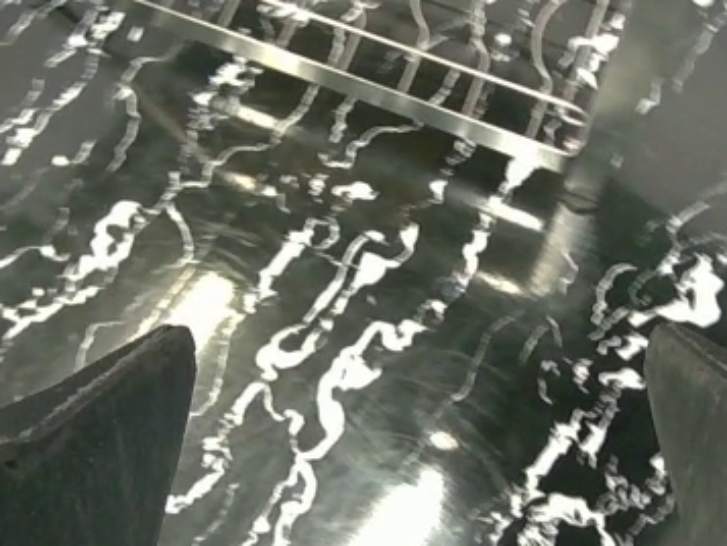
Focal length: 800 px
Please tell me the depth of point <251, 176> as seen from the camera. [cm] 49.4
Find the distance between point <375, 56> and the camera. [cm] 49.9
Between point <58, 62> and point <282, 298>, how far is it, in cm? 22.1
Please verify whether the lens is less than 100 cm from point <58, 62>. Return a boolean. true
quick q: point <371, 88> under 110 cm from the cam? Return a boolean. true
